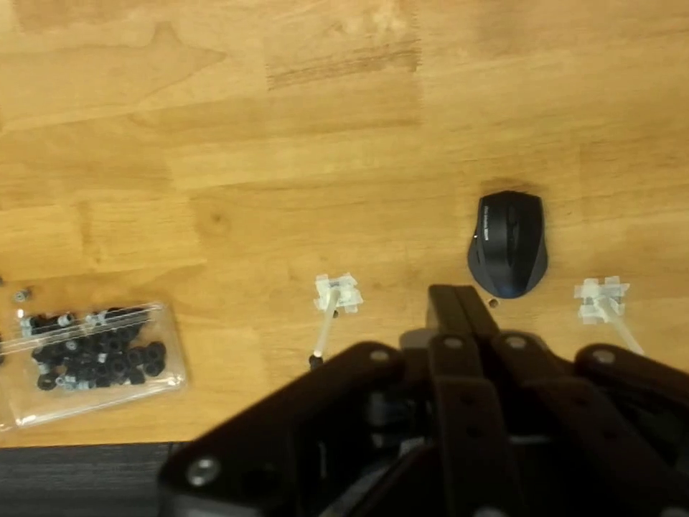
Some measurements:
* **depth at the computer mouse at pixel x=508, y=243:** 481 mm.
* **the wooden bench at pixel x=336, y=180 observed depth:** 496 mm.
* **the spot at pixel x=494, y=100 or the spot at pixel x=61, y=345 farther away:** The spot at pixel x=61, y=345.
